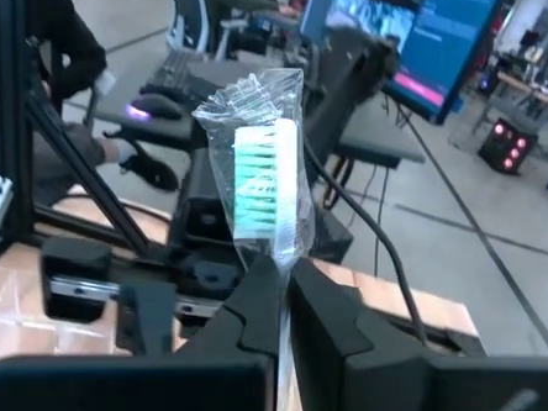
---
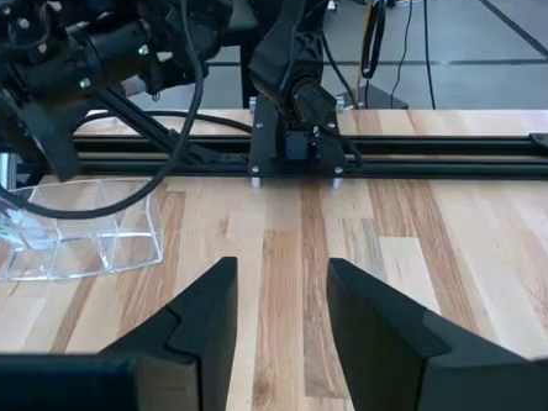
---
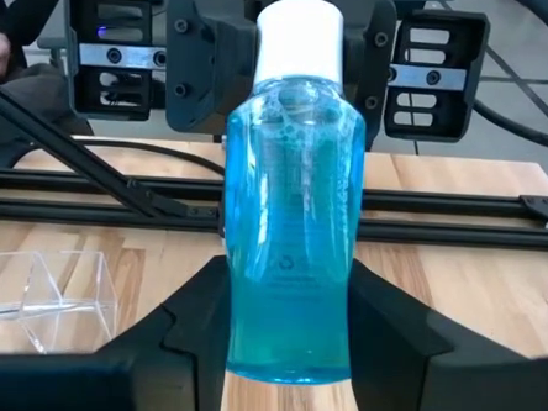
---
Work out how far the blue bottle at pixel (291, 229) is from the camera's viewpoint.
0.1 m
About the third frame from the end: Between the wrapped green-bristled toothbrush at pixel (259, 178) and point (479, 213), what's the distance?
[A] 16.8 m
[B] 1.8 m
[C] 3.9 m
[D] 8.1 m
[C] 3.9 m
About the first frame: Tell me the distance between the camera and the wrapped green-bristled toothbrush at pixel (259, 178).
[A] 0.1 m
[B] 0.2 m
[A] 0.1 m
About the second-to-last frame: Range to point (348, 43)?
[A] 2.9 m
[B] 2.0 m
[A] 2.9 m
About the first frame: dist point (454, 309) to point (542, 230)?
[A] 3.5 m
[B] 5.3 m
[A] 3.5 m
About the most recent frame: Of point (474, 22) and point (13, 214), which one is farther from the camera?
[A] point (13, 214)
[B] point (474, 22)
[A] point (13, 214)
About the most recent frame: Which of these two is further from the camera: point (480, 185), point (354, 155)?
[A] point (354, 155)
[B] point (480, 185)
[B] point (480, 185)
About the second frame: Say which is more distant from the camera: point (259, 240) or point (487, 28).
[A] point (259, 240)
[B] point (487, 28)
[B] point (487, 28)
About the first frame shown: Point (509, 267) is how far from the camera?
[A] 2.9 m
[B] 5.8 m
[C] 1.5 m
[A] 2.9 m
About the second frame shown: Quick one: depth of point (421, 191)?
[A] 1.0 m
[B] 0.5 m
[B] 0.5 m
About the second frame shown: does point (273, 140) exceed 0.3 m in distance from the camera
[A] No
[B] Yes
[B] Yes
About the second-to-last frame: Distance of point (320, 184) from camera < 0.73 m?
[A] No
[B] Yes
[B] Yes
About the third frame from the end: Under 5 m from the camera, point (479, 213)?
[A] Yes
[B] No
[A] Yes
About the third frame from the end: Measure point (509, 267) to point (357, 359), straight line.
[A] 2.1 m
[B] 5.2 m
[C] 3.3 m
[C] 3.3 m
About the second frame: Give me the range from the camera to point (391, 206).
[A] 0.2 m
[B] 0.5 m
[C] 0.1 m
[B] 0.5 m
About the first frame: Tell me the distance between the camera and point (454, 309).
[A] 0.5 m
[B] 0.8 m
[B] 0.8 m
